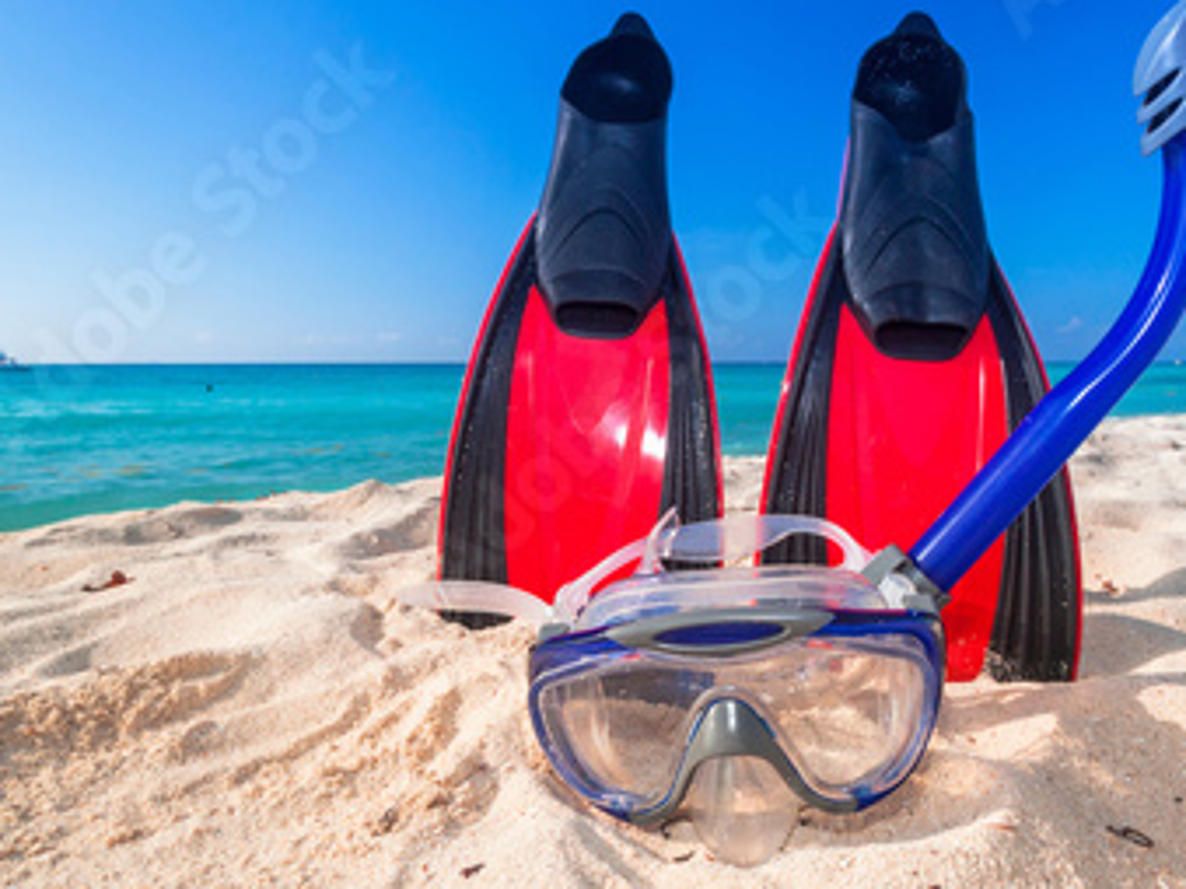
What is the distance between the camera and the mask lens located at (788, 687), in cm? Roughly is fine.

Depth: 37 cm.

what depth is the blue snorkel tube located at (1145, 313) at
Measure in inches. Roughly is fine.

About 16 in from the camera.

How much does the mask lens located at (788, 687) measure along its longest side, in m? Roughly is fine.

Looks like 0.17 m.

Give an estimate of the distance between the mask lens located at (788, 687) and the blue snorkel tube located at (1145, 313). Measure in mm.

It's about 241 mm.

